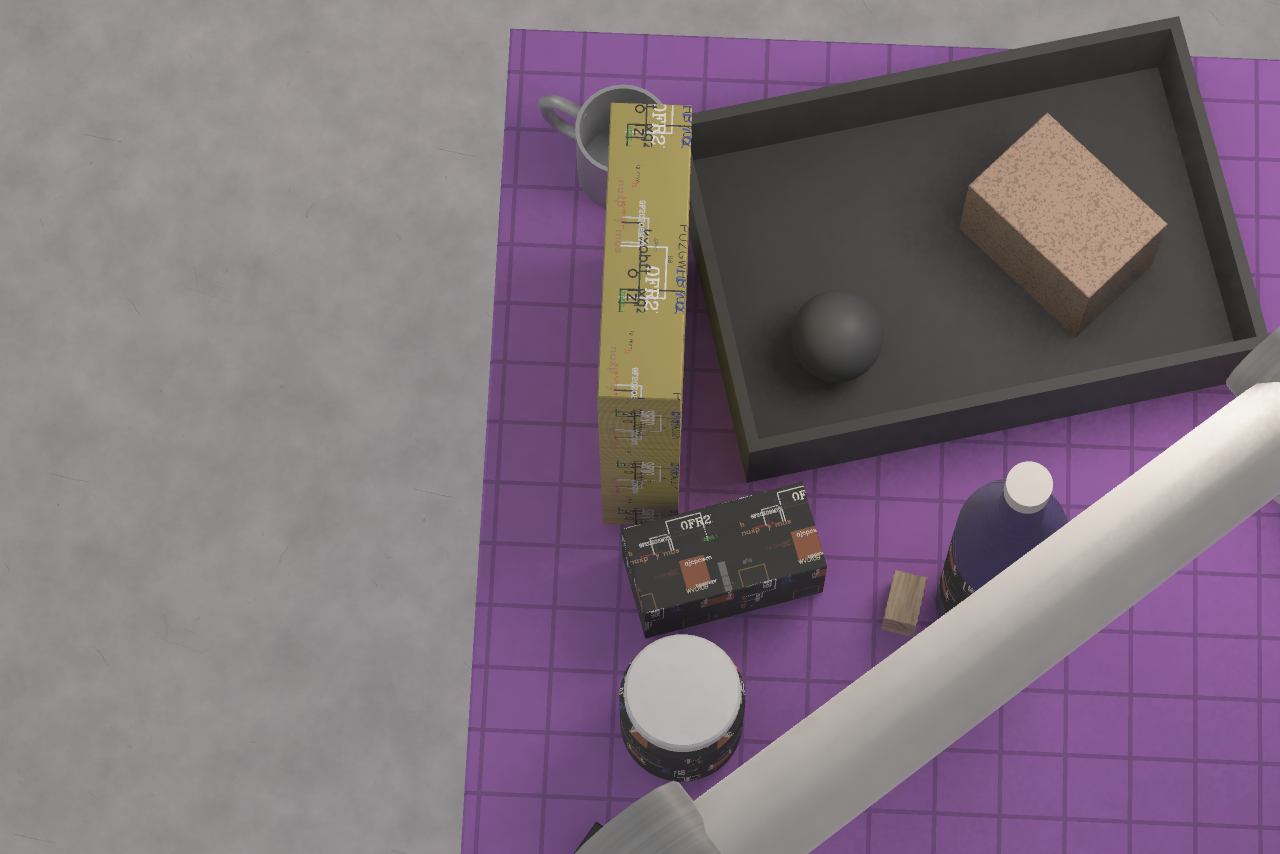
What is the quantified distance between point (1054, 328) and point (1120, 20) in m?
1.155

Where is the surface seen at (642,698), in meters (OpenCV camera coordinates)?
(0.002, 0.186, 2.533)

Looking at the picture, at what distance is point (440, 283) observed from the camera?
371.7cm

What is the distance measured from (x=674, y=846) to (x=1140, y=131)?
0.951 meters

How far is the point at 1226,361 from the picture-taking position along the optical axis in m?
2.649

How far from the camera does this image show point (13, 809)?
11.673ft

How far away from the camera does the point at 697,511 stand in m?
2.603

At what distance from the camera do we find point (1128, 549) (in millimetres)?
2135

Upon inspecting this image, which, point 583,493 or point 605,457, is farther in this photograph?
point 583,493

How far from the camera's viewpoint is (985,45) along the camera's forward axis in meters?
3.793

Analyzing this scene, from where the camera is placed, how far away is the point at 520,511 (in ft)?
8.784

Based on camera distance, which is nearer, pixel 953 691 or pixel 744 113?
pixel 953 691

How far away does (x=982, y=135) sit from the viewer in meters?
2.760

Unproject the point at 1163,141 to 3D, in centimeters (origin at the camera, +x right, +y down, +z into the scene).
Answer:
(39.0, -21.3, 275.8)

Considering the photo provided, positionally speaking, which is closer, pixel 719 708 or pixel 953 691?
pixel 953 691

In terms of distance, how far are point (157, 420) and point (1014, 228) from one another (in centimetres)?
127.9

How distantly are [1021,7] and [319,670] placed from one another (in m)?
0.991
